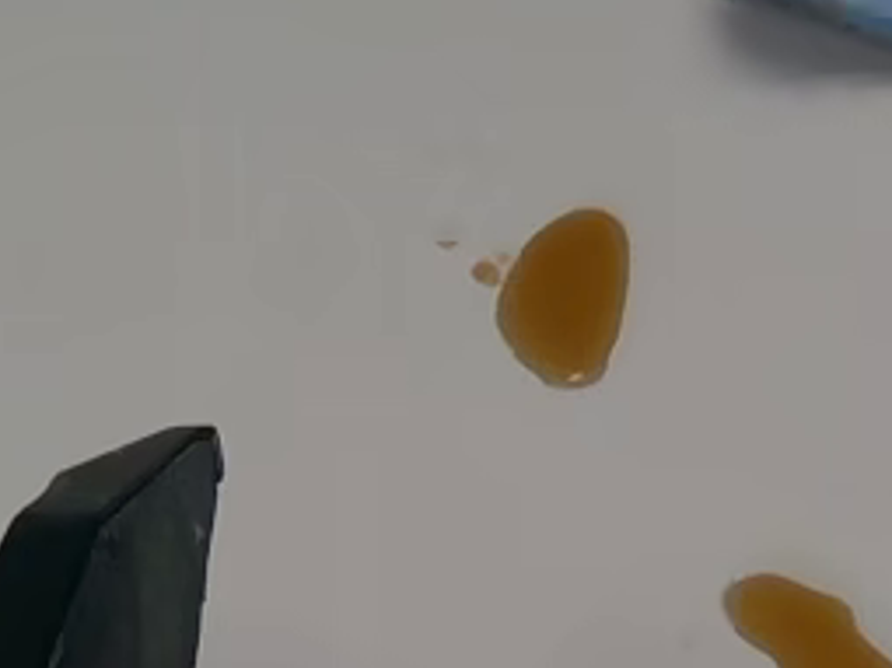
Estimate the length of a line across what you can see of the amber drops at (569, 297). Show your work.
Actual size ≈ 3.0 cm
Endpoints: (498, 297), (624, 297)
Size in the image = 624 - 498 = 126 px
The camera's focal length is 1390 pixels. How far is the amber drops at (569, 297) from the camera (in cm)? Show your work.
Distance = focal length · actual size / size in the image = 1390 · 3.0 / 126 = 33.1 cm
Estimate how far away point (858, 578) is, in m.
0.28
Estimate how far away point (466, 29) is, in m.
0.40
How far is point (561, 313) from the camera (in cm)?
32.9
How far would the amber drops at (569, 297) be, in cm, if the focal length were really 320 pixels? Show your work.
Distance = focal length · actual size / size in the image = 320 · 3.0 / 126 = 7.6 cm
